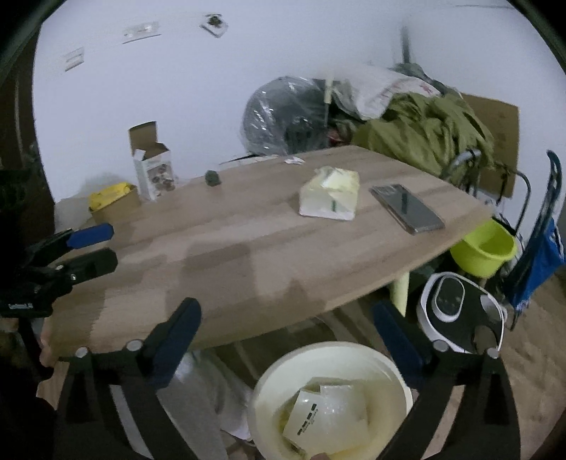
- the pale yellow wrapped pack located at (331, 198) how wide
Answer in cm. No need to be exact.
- 9 centimetres
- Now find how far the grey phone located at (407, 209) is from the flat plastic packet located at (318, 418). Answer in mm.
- 395 millimetres
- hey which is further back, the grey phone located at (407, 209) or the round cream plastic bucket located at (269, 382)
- the grey phone
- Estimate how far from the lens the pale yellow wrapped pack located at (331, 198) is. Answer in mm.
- 328 millimetres
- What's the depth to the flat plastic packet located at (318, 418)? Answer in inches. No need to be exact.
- 11 inches
